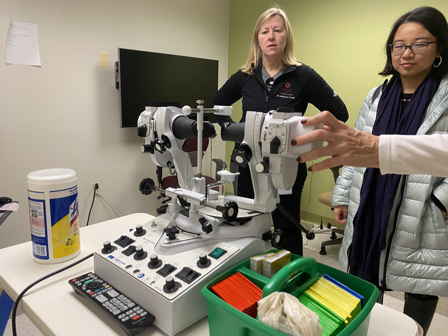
Operator: Identify whichever of the black eyeglasses @ (412, 47) and the lysol disinfecting wipes canister lies farther from the camera.
Robot: The black eyeglasses
Operator: Is the breadth of the lysol disinfecting wipes canister smaller than 50 millimetres?
Robot: No
Operator: How do the lysol disinfecting wipes canister and the white canister lid compare in size? Which is bigger?
Robot: The lysol disinfecting wipes canister
Operator: What's the camera's distance to the navy blue scarf (millimeters)?
Robot: 1326 millimetres
Operator: distance from the white canister lid @ (51, 176) to the lysol disinfecting wipes canister @ (53, 214) (millimeters)?
Robot: 96 millimetres
